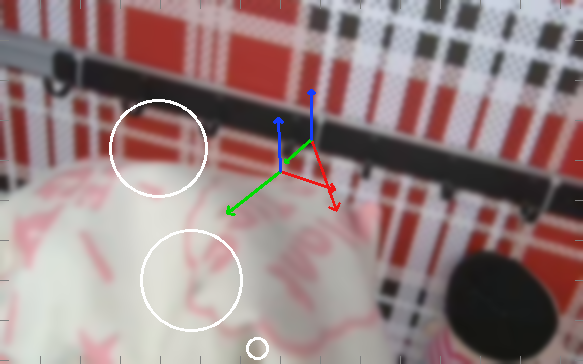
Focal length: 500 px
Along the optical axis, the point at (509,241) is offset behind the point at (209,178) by forty-three centimetres.
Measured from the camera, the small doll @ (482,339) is forty-eight centimetres away.
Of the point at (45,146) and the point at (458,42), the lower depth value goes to the point at (458,42).
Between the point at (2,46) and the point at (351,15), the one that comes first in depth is the point at (351,15).
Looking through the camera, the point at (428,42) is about forty-eight centimetres away.
